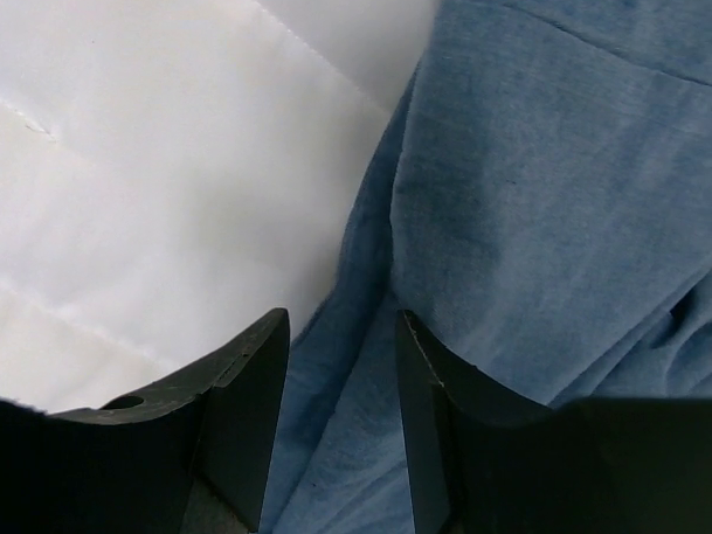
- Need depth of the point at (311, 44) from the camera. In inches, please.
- 5.5 in
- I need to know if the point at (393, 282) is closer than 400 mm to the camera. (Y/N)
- Y
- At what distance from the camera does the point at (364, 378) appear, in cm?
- 16.3 cm
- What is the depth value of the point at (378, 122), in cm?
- 15.1 cm
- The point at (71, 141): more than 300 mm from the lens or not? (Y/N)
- N
